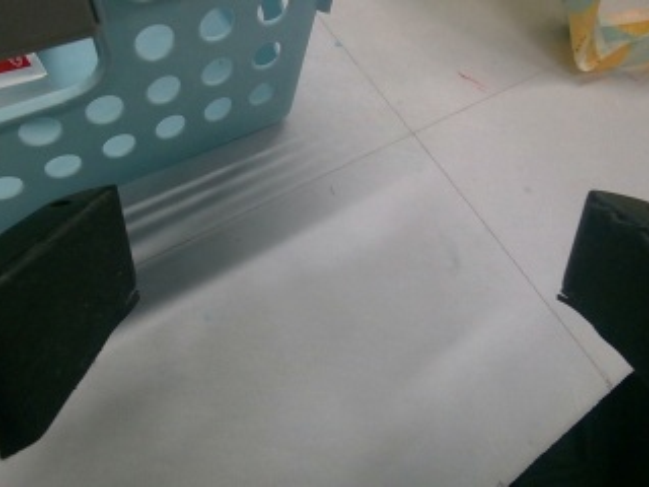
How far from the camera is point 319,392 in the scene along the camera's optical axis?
0.121m

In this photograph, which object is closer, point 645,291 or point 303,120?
point 645,291

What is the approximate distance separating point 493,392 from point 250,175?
0.101m

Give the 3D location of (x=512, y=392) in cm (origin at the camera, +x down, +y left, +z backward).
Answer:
(4.4, -5.6, -13.1)

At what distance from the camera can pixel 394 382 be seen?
0.414 feet

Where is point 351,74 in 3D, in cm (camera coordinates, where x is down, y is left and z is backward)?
(-6.6, -1.1, -17.2)

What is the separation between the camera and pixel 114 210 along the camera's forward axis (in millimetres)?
76

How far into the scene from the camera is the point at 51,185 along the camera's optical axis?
0.115 meters

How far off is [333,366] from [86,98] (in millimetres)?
92

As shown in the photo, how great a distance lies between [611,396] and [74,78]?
0.196m

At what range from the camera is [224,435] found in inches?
4.43

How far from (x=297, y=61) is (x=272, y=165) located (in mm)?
35

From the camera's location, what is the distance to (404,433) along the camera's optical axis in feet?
0.397

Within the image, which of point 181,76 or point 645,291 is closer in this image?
point 645,291

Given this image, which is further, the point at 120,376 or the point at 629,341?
the point at 120,376

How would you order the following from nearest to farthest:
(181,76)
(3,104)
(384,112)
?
(181,76)
(3,104)
(384,112)

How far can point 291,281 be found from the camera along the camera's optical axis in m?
0.133

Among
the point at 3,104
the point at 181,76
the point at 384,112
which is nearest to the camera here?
the point at 181,76

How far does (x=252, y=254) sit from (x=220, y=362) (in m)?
0.033

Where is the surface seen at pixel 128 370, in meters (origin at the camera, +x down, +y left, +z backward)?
(0.033, 0.052, -0.115)

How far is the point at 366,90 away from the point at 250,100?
56 millimetres

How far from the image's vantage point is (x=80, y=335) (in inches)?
2.72

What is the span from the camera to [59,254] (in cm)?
6.3
